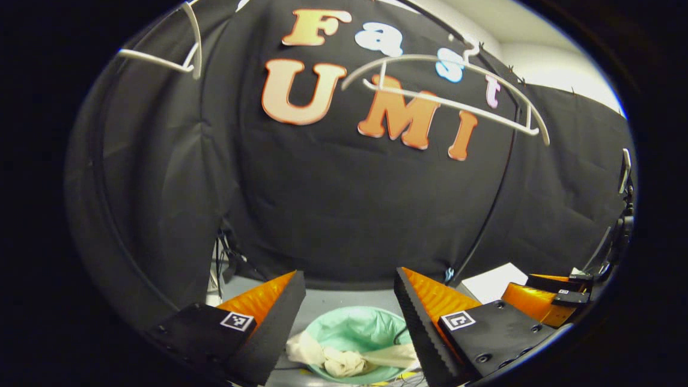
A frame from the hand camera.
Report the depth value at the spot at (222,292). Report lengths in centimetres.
approximately 97 centimetres
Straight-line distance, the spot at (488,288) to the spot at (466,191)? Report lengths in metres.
approximately 0.74 metres
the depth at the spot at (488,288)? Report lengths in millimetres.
approximately 594 millimetres
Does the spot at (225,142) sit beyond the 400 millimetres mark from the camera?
yes
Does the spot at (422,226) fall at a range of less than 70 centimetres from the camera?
no
